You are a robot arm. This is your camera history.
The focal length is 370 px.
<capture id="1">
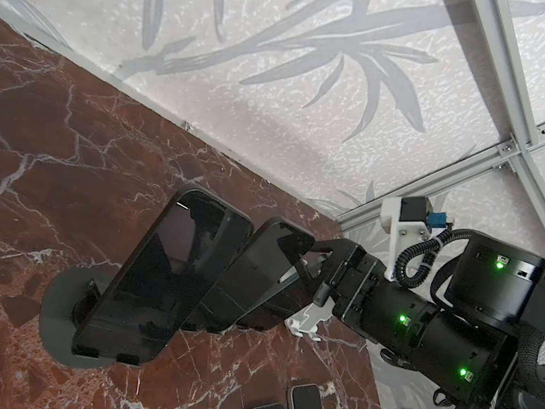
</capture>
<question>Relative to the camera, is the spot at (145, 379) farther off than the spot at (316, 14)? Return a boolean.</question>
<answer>false</answer>
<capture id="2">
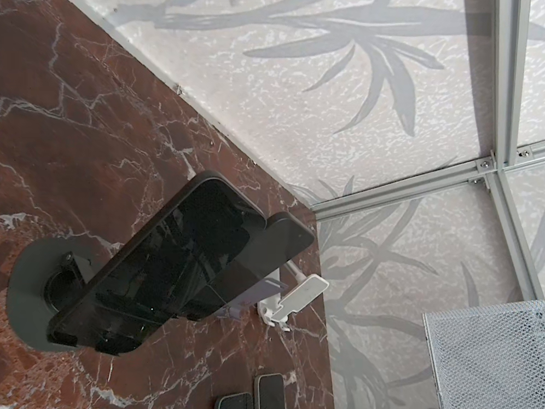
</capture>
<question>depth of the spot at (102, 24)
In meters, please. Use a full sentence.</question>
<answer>From where the picture was taken, the spot at (102, 24) is about 0.404 m away.</answer>
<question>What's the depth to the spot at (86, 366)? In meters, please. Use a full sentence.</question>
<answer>From where the picture was taken, the spot at (86, 366) is about 0.283 m away.</answer>
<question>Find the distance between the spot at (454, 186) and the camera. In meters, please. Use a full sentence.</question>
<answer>Looking through the camera, the spot at (454, 186) is about 0.797 m away.</answer>
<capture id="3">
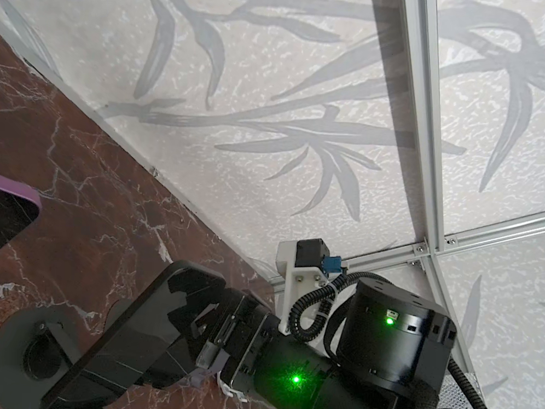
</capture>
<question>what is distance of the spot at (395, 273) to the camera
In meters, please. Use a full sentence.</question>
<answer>From the viewpoint of this photo, the spot at (395, 273) is 0.869 m away.</answer>
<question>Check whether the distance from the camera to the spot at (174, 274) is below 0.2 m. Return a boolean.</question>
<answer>false</answer>
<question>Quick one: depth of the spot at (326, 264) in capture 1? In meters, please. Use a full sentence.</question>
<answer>The picture puts the spot at (326, 264) in capture 1 at a depth of 0.367 m.</answer>
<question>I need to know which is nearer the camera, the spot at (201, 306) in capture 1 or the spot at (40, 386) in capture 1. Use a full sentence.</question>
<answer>Comparing the spot at (201, 306) in capture 1 with the spot at (40, 386) in capture 1, the nearer to the camera is the spot at (40, 386) in capture 1.</answer>
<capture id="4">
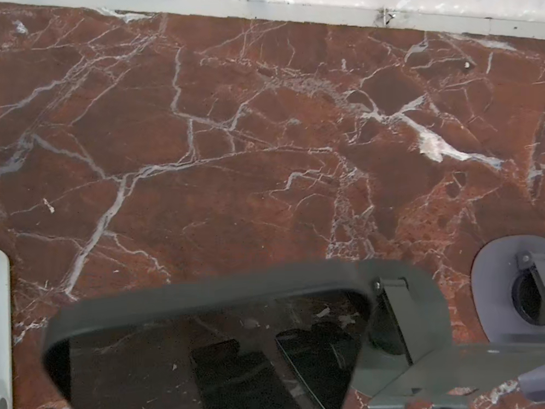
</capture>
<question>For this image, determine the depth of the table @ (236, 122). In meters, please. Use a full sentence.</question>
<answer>The depth at the table @ (236, 122) is 0.276 m.</answer>
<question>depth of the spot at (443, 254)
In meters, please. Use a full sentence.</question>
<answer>The spot at (443, 254) is at a depth of 0.264 m.</answer>
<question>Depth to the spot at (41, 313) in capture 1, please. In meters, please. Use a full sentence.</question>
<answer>In camera coordinates, the spot at (41, 313) in capture 1 has a depth of 0.286 m.</answer>
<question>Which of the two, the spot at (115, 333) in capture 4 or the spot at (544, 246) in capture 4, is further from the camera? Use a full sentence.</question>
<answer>Comparing the spot at (544, 246) in capture 4 and the spot at (115, 333) in capture 4, the more distant object is the spot at (544, 246) in capture 4.</answer>
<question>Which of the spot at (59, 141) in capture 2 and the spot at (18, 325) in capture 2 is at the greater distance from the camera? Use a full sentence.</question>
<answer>Comparing the spot at (18, 325) in capture 2 and the spot at (59, 141) in capture 2, the more distant object is the spot at (59, 141) in capture 2.</answer>
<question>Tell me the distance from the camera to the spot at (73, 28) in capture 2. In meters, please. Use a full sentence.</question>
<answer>From the look of it, the spot at (73, 28) in capture 2 is 0.355 m from the camera.</answer>
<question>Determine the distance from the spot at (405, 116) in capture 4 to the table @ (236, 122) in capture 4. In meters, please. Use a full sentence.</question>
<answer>The direct distance between the spot at (405, 116) in capture 4 and the table @ (236, 122) in capture 4 works out to 0.131 m.</answer>
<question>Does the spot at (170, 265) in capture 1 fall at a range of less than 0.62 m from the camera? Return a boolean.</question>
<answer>true</answer>
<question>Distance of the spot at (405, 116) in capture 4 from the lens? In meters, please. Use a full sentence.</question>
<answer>The spot at (405, 116) in capture 4 has a depth from the camera of 0.296 m.</answer>
